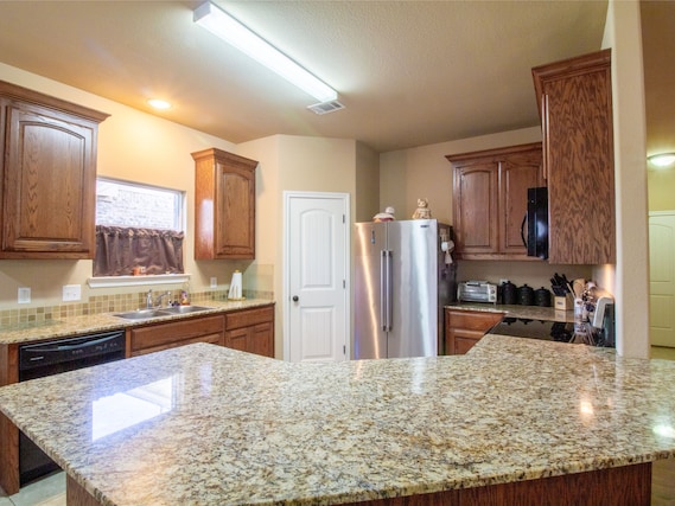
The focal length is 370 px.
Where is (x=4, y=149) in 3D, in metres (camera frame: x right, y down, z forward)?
(-2.05, -0.63, 2.16)

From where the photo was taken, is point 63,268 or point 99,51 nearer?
point 99,51

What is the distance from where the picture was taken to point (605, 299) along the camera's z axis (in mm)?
2002

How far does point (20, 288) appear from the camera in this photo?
2.44m

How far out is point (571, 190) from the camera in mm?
1857

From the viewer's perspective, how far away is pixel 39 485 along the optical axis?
2.06 meters

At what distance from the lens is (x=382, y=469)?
74cm

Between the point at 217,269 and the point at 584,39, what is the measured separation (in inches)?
140

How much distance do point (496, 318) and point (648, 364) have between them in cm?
176

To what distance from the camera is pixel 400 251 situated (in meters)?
3.57

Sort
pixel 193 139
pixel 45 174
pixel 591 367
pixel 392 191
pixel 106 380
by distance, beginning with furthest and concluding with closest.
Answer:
pixel 392 191, pixel 193 139, pixel 45 174, pixel 591 367, pixel 106 380

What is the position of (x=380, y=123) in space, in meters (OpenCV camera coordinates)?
(0.41, -1.27, 3.61)

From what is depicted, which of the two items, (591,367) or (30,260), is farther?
(30,260)

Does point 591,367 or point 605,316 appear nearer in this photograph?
point 591,367

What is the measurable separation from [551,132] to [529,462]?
5.59 feet

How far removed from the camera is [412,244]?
350 cm

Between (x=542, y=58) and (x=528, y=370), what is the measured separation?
6.87 feet

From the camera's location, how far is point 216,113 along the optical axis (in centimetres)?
327

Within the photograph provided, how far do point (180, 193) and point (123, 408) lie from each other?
2.96 m

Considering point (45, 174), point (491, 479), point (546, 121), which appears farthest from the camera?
point (45, 174)

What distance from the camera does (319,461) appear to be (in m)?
0.77

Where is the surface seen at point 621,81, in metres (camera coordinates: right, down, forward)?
(1.23, -0.75, 1.65)

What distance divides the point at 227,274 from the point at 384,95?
2442 mm
